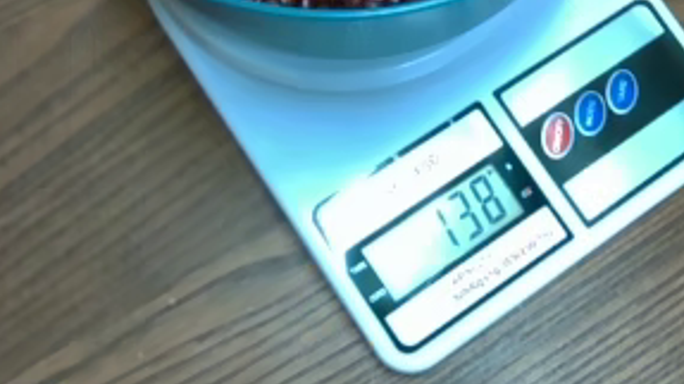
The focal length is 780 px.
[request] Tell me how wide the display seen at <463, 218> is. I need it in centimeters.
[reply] That'd be about 2.1 cm.
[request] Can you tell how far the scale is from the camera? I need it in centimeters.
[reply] 25.7 cm, roughly.
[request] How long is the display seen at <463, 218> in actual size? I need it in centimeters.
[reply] Best guess, 5.1 cm.
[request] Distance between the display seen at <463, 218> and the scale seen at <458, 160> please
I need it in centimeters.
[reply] Just about 1.9 cm.
